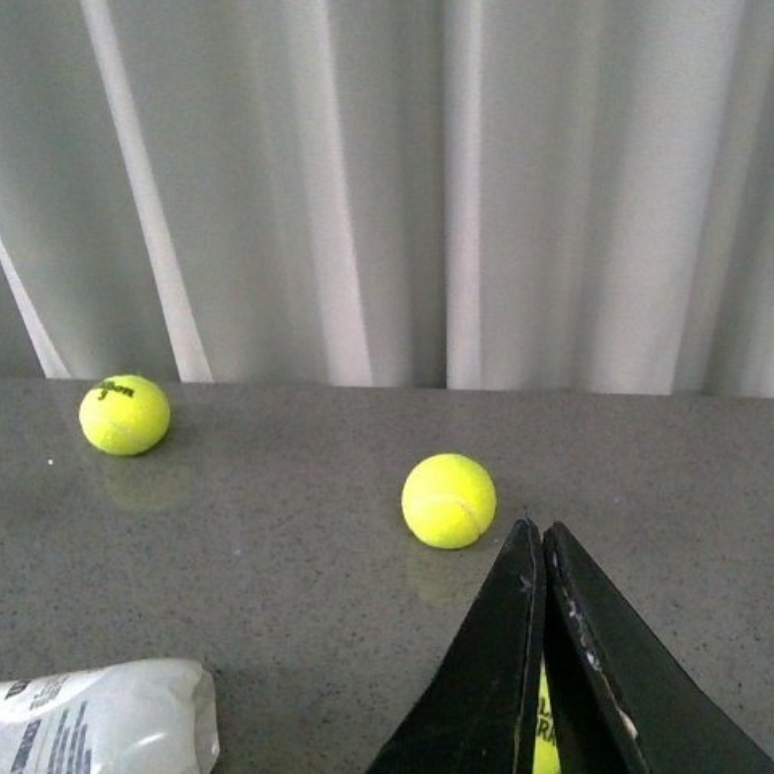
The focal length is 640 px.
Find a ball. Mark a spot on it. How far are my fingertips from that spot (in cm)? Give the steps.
Where the fingertips would meet: at (523, 539), depth: about 10.0 cm
Ball: at (449, 499), depth: about 43.8 cm
Ahead = object depth - fingertip depth = 43.8 - 10.0 = 33.8 cm
Right of the fingertips: about -2.4 cm
Down from the fingertips: about 4.8 cm
Distance = sqrt(ahead^2 + right^2 + down^2) = sqrt(33.8^2 + (-2.4)^2 + 4.8^2) = 34.2 cm
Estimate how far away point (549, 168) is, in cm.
56.5
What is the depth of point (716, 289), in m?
0.641
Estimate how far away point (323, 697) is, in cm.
37.0
